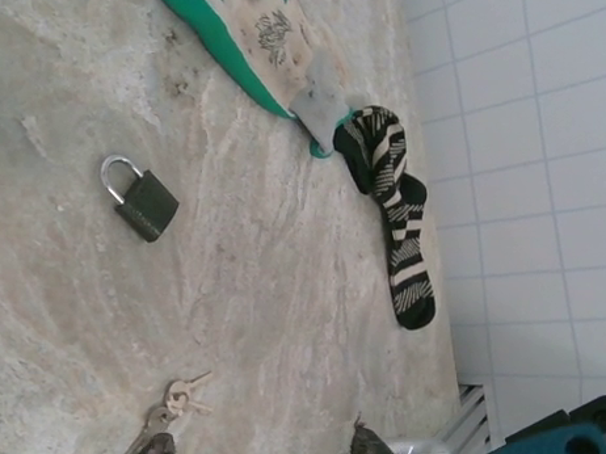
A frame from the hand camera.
Suppose each object is pasted where the other one was. Is the dark padlock now to the right or left of the striped sock at (369, 141)?
right
Suppose the key at (159, 417) gets towed away from the striped sock at (369, 141). Which side of the key at (159, 417) is at the back, left or right?
right
Would someone who claims the key at (159, 417) lies right of the image centre be mistaken?
yes
Considering only the striped sock at (369, 141) and the dark padlock, is the striped sock at (369, 141) in the background or the foreground?
the background
If you spun the picture half a turn, which of the key at (159, 417) or the dark padlock would sit lower in the frame?
the dark padlock
If you ran a tape measure from the lens to each object, which of the key at (159, 417) or the striped sock at (369, 141) would give the smaller reading?
the key
